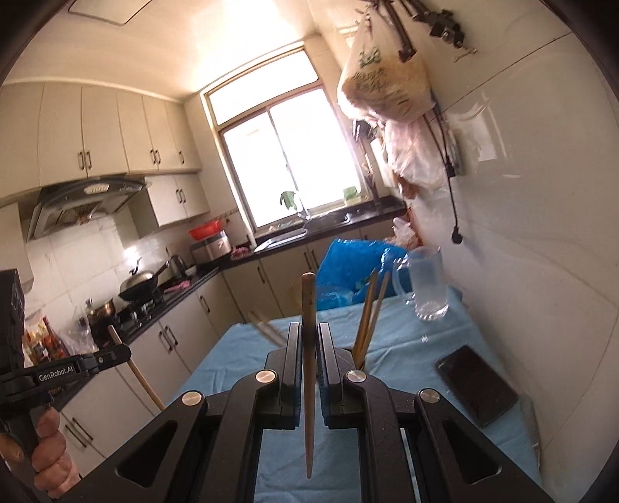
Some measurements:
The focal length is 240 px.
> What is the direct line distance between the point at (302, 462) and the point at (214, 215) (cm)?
233.9 cm
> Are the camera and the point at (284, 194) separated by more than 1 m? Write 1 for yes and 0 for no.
1
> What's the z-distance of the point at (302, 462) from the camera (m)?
0.259 m
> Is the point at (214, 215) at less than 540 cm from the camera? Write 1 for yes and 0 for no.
1
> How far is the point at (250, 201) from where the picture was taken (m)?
2.272 m
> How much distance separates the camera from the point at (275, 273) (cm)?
171.9 cm
